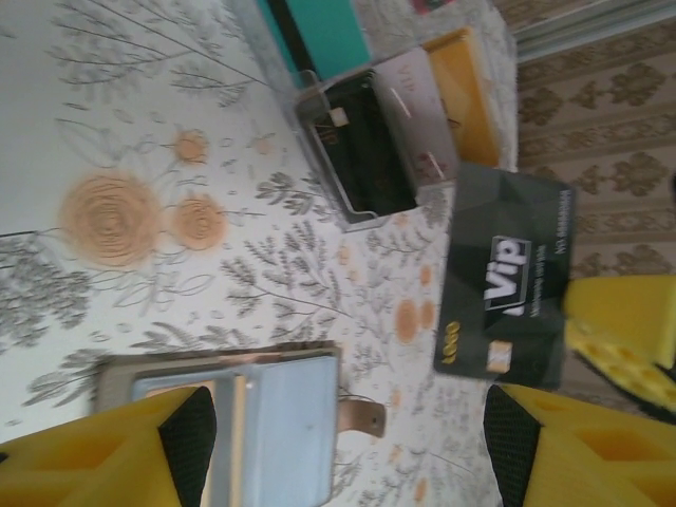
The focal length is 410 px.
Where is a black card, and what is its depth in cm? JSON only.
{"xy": [508, 266], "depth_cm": 16.3}
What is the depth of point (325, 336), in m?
0.286
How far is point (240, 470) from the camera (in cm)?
21.5
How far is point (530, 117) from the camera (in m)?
0.723
